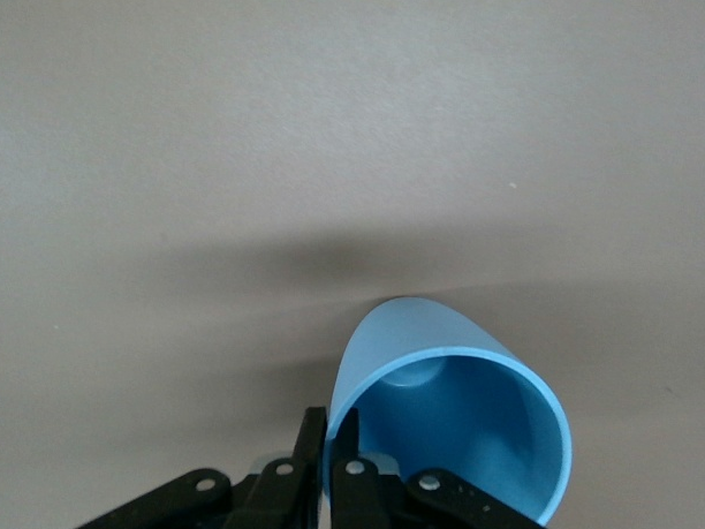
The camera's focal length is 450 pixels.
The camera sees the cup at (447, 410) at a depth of 0.22 m.
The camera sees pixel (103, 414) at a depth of 0.26 m.
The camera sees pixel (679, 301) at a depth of 0.24 m.
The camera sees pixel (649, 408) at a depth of 0.25 m.
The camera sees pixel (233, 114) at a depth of 0.23 m.
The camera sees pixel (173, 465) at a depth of 0.27 m.
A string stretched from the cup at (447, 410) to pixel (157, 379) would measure 0.16 m.
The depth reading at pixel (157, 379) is 0.26 m.
